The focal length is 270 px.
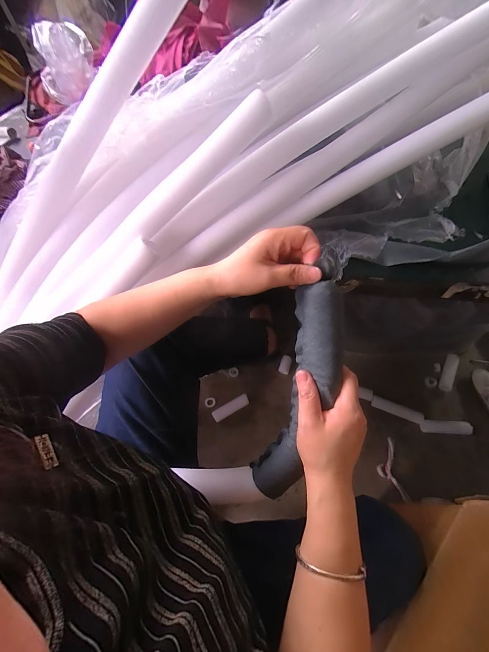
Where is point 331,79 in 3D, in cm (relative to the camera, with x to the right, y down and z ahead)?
(15.2, -43.0, 46.5)

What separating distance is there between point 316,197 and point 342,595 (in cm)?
51.3

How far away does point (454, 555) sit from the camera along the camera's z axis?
42.0cm

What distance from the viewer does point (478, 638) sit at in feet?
1.020

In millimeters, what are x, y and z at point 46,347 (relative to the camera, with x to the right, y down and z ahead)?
(-223, 24, 300)

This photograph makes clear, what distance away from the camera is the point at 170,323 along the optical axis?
13.42 inches

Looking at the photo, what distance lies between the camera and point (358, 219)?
521 mm

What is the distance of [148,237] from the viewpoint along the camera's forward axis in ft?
1.432

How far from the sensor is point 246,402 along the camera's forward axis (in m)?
1.052

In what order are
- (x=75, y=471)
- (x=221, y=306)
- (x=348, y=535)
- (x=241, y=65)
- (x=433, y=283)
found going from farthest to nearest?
(x=221, y=306) → (x=433, y=283) → (x=241, y=65) → (x=348, y=535) → (x=75, y=471)

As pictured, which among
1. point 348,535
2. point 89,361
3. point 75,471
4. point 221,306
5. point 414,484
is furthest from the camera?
point 414,484

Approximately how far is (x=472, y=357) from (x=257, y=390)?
896 millimetres

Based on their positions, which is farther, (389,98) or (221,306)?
(221,306)

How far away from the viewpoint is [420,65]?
1.314 ft

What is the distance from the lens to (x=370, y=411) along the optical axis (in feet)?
3.302

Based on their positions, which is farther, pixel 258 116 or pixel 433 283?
pixel 433 283

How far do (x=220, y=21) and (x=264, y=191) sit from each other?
1.018m

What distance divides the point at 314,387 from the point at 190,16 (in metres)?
1.376

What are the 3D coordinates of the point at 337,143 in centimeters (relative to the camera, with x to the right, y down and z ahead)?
(15.5, -30.4, 44.5)

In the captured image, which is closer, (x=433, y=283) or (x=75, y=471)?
(x=75, y=471)

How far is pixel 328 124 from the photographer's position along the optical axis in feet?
1.391

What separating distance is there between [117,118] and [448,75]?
0.537m

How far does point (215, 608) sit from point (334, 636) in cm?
11.6
